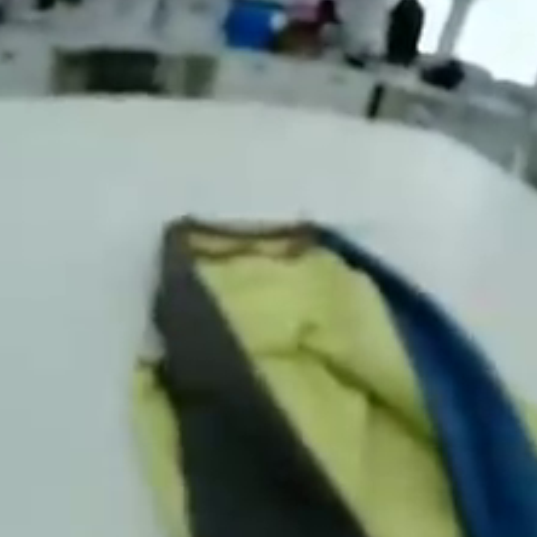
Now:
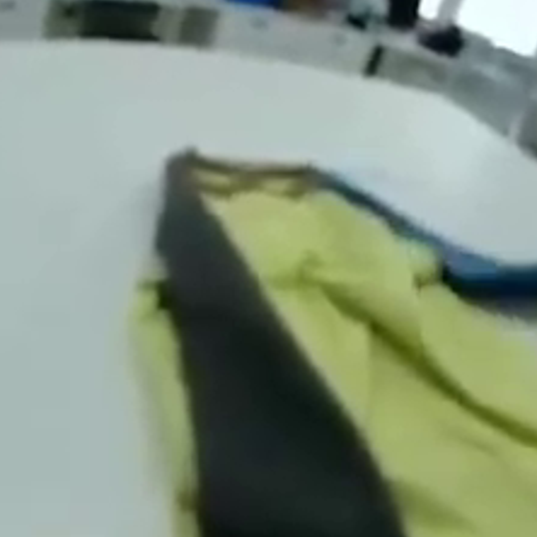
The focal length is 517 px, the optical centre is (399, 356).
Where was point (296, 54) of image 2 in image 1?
[297, 97]
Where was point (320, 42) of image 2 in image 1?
[320, 83]
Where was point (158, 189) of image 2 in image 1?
[155, 259]
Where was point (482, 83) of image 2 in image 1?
[482, 116]
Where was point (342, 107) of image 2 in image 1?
[340, 154]
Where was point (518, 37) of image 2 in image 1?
[517, 68]
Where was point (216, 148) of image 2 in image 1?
[212, 212]
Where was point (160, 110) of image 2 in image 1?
[157, 169]
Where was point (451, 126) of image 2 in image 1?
[451, 167]
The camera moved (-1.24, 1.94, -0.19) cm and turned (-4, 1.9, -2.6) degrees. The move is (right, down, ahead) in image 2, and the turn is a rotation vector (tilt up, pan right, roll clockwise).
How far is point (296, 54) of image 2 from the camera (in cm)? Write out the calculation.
In image 1: (297, 97)
Lens distortion: too large to triangulate
Estimated depth ≈ 208.3 cm
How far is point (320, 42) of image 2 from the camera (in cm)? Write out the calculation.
In image 1: (320, 83)
Lens distortion: too large to triangulate
Estimated depth ≈ 209.6 cm
